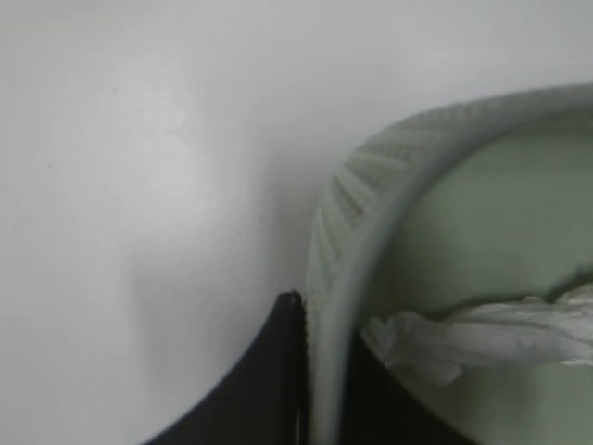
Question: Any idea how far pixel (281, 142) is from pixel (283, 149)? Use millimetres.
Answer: about 3 millimetres

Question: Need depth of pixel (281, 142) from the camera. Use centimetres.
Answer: about 18.2 centimetres

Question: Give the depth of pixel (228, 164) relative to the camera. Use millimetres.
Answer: about 182 millimetres

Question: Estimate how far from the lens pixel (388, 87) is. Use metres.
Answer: about 0.182 metres

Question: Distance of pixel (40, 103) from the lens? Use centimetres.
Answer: about 17.5 centimetres

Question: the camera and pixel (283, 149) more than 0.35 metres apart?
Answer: no

